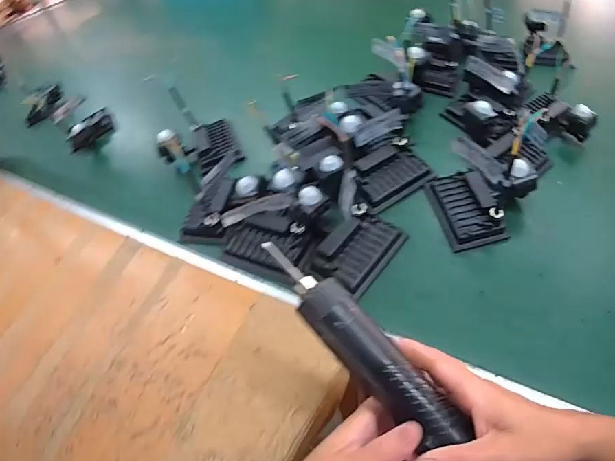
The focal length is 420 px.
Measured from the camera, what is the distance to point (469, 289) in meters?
0.421

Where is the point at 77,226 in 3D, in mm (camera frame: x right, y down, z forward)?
(-352, -12, 582)

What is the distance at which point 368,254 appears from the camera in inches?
18.04

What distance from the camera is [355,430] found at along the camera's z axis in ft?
0.794

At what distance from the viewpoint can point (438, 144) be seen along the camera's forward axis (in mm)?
566

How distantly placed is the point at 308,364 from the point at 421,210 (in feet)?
0.784

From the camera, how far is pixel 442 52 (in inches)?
26.48

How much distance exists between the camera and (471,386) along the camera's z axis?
0.229 m

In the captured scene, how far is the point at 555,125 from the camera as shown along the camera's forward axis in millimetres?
550

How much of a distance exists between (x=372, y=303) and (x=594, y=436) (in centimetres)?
26.3

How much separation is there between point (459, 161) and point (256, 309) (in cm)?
32.9

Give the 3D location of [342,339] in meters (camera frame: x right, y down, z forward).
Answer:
(0.021, 0.064, 0.246)

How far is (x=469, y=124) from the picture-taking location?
1.783 feet

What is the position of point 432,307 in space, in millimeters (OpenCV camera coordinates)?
(129, 77, 414)

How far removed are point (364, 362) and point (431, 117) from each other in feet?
1.510

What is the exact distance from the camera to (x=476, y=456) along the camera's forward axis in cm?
19.8

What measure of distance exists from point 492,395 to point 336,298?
11.5cm

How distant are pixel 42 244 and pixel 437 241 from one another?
57.9 cm
